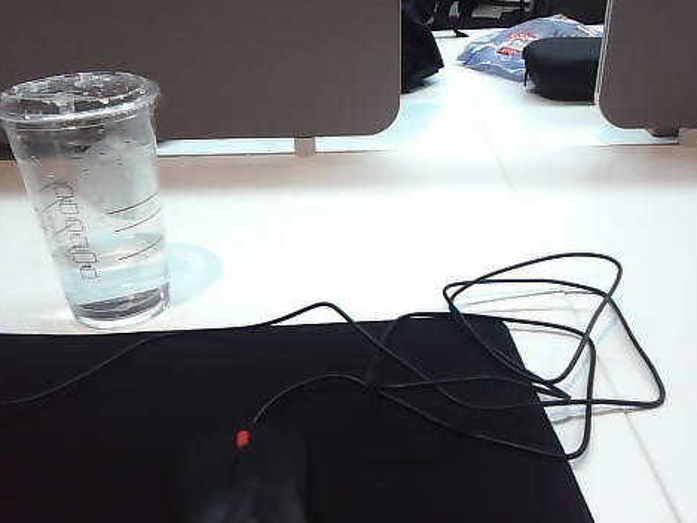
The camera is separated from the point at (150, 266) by 429 mm.
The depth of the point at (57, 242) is 404 mm.
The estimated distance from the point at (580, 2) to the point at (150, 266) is 3644 mm.
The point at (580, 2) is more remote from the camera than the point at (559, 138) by 2811 mm.
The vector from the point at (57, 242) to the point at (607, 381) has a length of 326 mm.
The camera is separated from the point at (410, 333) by 410 mm.
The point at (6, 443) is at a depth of 336 mm.
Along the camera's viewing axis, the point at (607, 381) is 371 mm out.
